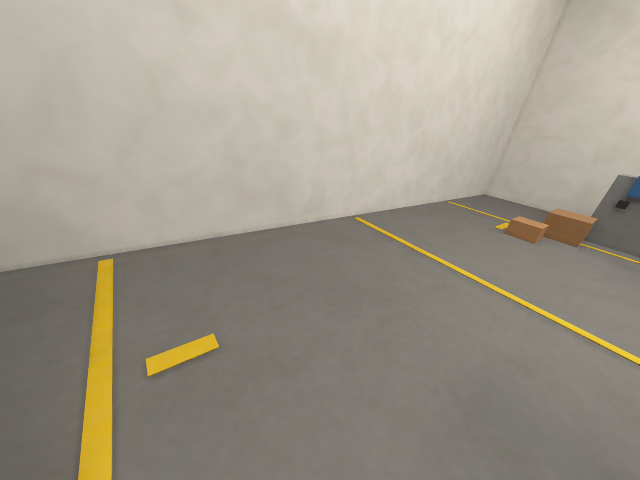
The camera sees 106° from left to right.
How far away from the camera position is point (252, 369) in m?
1.148

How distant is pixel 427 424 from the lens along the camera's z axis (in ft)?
3.356

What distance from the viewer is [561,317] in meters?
1.812

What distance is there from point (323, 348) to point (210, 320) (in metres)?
0.666

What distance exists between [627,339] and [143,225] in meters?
3.630

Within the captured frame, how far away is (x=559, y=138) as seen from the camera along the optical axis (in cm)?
477.2

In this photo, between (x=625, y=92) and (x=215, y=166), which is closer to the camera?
(x=215, y=166)

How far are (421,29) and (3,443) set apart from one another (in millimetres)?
4208

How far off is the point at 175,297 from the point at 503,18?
543.0 centimetres

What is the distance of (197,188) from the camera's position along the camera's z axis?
2008 millimetres

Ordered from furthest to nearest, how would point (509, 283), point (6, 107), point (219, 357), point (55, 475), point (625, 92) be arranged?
point (625, 92)
point (509, 283)
point (6, 107)
point (219, 357)
point (55, 475)

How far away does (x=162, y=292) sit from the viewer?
1538mm

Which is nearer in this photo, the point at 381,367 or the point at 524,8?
the point at 381,367

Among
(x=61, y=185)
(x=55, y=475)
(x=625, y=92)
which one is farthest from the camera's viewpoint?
(x=625, y=92)

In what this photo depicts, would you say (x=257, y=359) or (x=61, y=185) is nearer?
(x=257, y=359)

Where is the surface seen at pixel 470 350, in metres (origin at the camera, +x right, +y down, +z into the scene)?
(0.887, 0.651, 1.416)

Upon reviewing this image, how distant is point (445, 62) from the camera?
3152 mm

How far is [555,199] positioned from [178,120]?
672.4 centimetres

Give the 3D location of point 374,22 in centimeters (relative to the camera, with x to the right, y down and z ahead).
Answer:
(52.8, -210.7, 232.7)

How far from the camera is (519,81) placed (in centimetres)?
458.3

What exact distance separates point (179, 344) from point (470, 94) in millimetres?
4920

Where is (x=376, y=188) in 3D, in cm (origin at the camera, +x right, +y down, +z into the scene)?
(79.7, -72.7, 339.1)

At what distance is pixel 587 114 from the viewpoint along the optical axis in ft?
14.547
